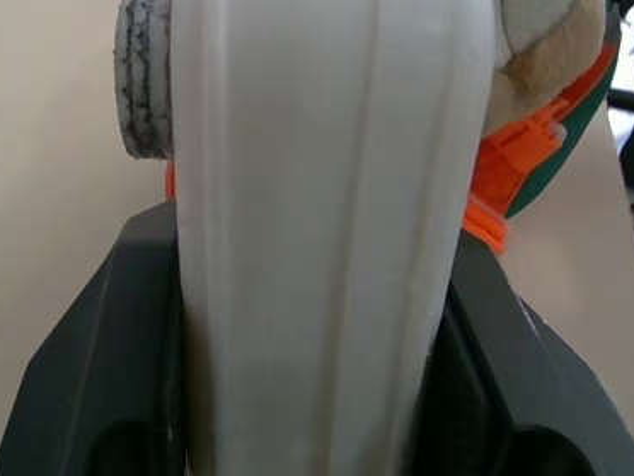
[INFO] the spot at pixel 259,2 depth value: 2.2 inches
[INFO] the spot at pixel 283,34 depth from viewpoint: 2.2 inches
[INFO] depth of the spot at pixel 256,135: 2.2 inches
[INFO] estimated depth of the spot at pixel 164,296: 2.6 inches
